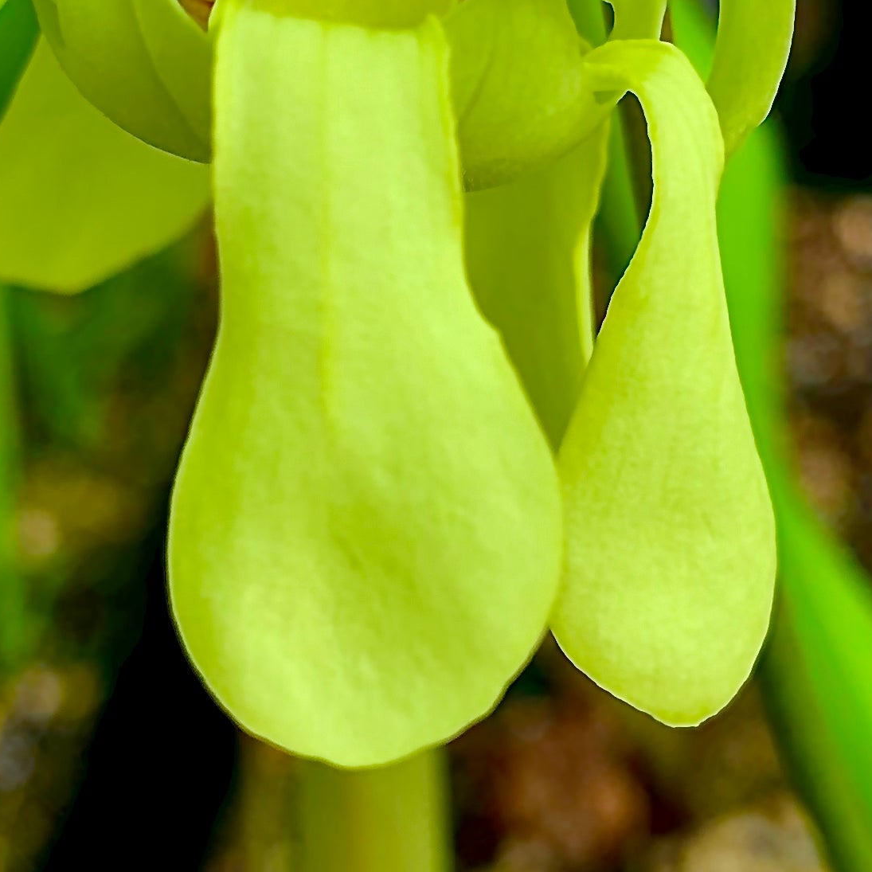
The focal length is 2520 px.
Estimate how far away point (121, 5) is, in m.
0.12
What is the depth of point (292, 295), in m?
0.11
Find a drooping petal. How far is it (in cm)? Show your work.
Pixel: (351, 414)
Opposite edges: (322, 24), (380, 760)
Apparent size = √((380 − 322)² + (760 − 24)²) = 738 px
True size ≈ 3.3 cm
Depth = focal length × true size ÷ apparent size = 2520 × 3.3 ÷ 738 = 11.3 cm
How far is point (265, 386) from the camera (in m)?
0.11
